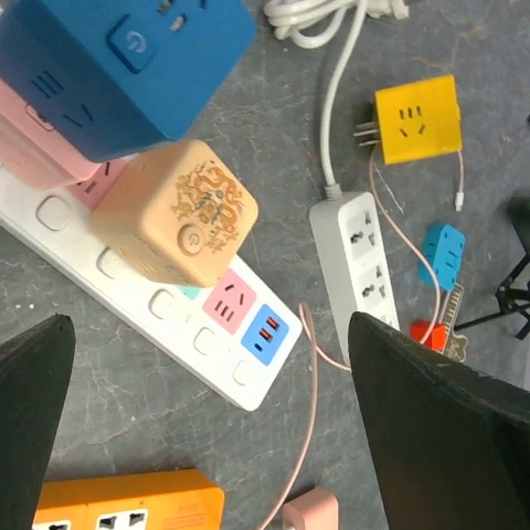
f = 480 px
Switching sharp focus from the orange power strip at pixel 170,499 to the blue cube plug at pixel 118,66, should the focus distance move farther or nearer?
Answer: Nearer.
Which way in the image would the white power strip at pixel 346,220 need to slide to cover the orange power strip at pixel 170,499, right or left?
Answer: Left.
To slide the white power strip at pixel 346,220 away from the centre of the photo, which side of it should I push, right or left?
Answer: Left.
Would tapping the blue cube plug from the right move it closer to the middle of the image?
Answer: No.
If a sensor reports each object's distance from the lens in meters, which reading would be lower, the orange power strip at pixel 170,499 or the blue cube plug?
Answer: The blue cube plug.
Measuring in pixels up from the bottom edge of the photo, is the blue cube plug at a lesser height than the orange power strip at pixel 170,499?
Answer: No.
